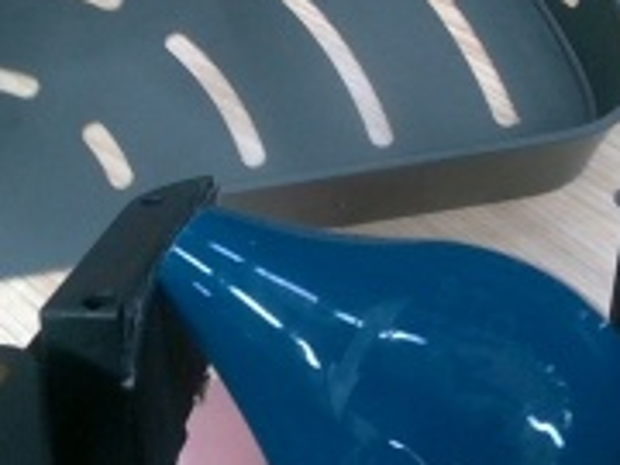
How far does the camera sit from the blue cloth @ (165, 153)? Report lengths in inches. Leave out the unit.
not found

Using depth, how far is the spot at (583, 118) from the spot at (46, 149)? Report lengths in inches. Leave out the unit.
6.7

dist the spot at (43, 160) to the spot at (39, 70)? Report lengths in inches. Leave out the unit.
1.3

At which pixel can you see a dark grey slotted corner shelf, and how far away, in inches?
(373, 136), 9.2 inches

